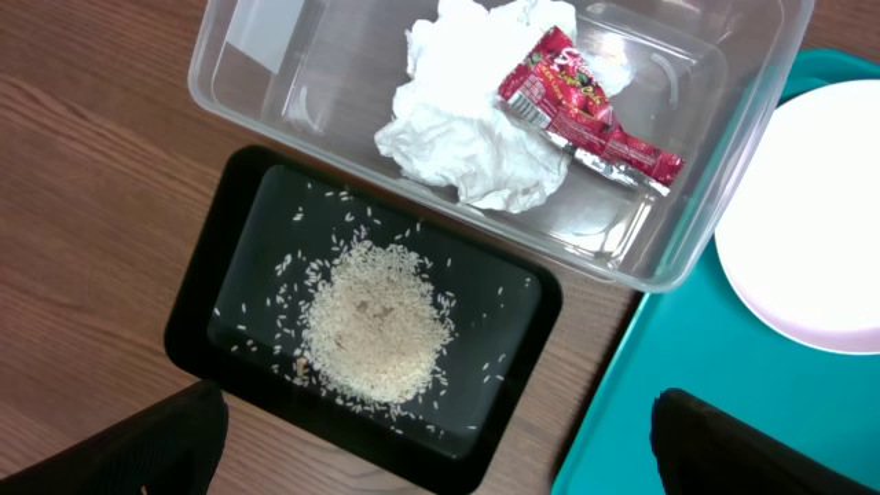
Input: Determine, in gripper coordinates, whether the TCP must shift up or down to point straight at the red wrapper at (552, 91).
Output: up
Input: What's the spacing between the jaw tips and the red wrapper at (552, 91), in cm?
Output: 27.3
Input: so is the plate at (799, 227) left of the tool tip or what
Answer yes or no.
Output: no
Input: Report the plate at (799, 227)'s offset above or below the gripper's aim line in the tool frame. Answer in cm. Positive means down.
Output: 5.6
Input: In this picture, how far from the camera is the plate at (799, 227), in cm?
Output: 32.4
